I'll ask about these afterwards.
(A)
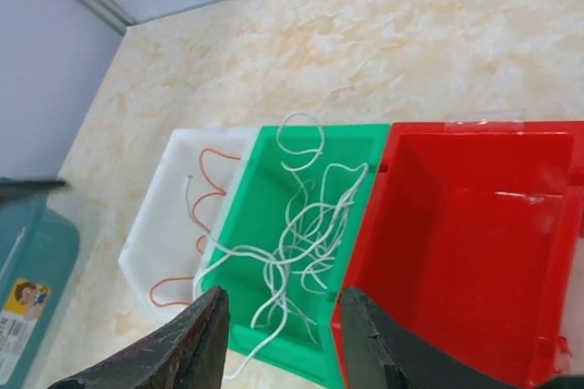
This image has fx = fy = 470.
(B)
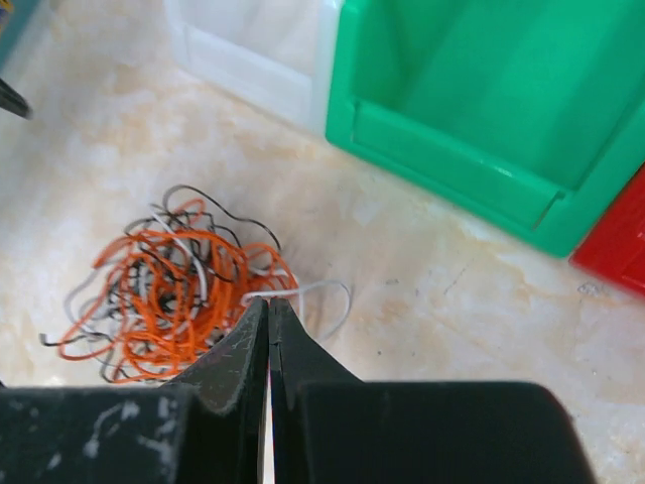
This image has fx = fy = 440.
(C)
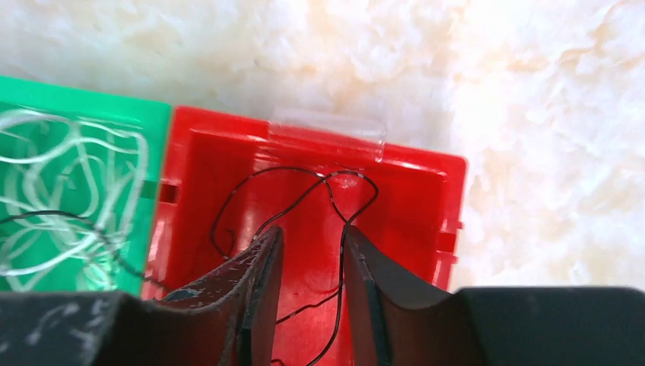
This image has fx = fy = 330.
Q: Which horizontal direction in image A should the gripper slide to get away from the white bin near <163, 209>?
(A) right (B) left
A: A
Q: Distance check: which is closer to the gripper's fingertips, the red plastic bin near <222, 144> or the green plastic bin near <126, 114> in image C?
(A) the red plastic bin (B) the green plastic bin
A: A
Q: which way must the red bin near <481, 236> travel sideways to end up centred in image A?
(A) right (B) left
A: B
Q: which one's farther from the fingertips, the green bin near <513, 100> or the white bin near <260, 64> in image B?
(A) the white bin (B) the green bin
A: B
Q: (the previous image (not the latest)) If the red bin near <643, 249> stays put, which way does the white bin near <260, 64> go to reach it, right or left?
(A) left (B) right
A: B
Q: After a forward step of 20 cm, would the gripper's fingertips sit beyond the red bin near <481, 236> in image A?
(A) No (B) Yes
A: B
